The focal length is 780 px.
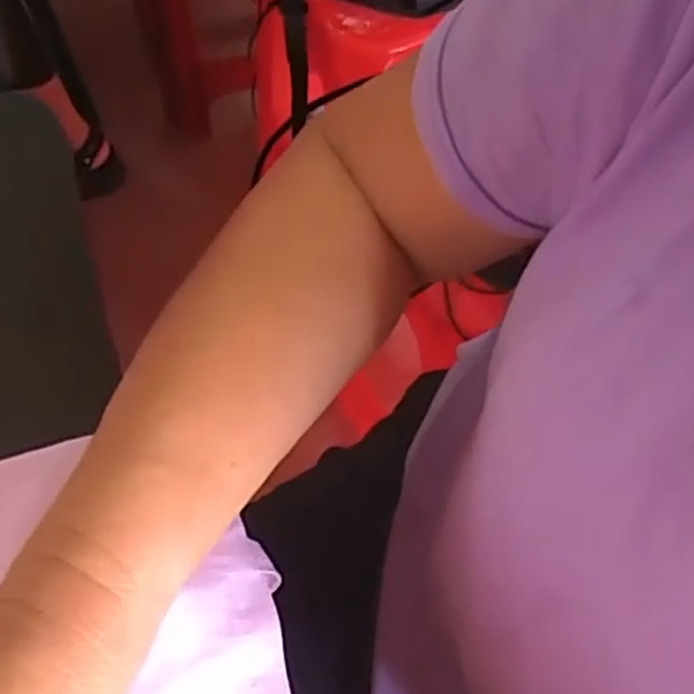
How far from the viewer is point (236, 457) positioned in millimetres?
272

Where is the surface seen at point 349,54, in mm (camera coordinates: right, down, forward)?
(5, -307, 819)

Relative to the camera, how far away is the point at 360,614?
462 millimetres

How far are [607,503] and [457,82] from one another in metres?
0.157

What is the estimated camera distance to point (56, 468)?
11.75 inches

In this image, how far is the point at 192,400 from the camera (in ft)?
0.888

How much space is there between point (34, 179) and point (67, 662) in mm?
307

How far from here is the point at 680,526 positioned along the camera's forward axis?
0.221 metres

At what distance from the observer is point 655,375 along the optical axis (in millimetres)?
224

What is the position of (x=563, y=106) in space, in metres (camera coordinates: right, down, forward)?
(0.072, -0.079, 0.252)

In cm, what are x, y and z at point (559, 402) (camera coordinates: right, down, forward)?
(7.3, 1.9, 26.1)

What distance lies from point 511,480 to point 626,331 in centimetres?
8.8

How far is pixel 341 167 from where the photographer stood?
334 mm

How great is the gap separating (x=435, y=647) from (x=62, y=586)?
240mm

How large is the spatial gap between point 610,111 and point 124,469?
0.627 ft

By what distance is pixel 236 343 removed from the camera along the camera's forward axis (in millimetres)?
292

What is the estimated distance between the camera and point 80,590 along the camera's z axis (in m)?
0.223
